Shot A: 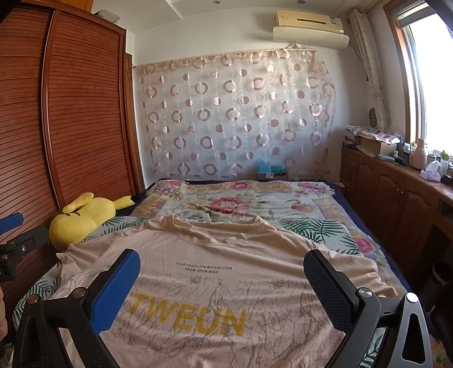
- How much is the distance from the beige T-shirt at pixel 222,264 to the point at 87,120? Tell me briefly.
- I get 1095 millimetres.
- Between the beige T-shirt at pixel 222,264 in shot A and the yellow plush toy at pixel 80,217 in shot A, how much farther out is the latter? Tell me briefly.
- Roughly 329 millimetres farther from the camera.
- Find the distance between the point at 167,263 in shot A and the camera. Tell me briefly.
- I'd say 336 millimetres.
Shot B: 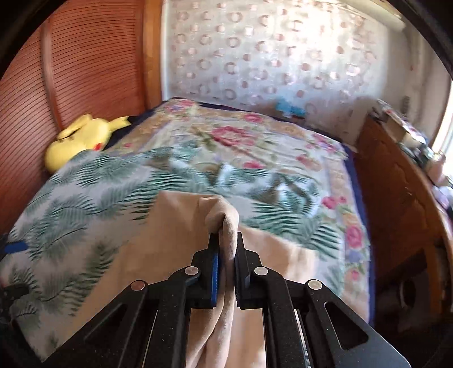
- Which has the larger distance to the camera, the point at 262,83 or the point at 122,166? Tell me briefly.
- The point at 262,83 lies farther out.
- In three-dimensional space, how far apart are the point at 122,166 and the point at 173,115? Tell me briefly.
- approx 931 millimetres
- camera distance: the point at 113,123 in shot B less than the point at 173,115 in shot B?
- Yes
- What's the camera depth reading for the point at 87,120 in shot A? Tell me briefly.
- That's 874 millimetres.
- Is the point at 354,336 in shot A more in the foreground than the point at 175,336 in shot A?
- Yes
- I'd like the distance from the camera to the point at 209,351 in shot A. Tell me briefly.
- I'd estimate 168 millimetres.
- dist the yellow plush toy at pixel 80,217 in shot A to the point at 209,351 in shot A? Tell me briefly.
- I get 787 millimetres.
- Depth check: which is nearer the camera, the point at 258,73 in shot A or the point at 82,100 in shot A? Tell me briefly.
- The point at 82,100 in shot A is in front.
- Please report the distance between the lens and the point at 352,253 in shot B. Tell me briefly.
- The point at 352,253 in shot B sits about 465 millimetres away.
